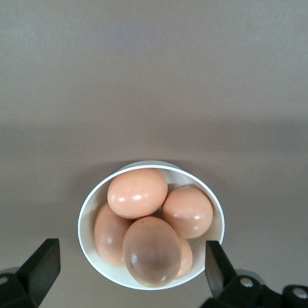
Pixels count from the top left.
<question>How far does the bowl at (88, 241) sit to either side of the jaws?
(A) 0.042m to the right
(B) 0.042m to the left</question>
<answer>(B) 0.042m to the left</answer>
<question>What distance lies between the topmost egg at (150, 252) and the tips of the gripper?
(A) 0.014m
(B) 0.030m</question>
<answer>(A) 0.014m</answer>
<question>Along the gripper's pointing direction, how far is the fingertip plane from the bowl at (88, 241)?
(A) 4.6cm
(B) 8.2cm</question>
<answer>(A) 4.6cm</answer>
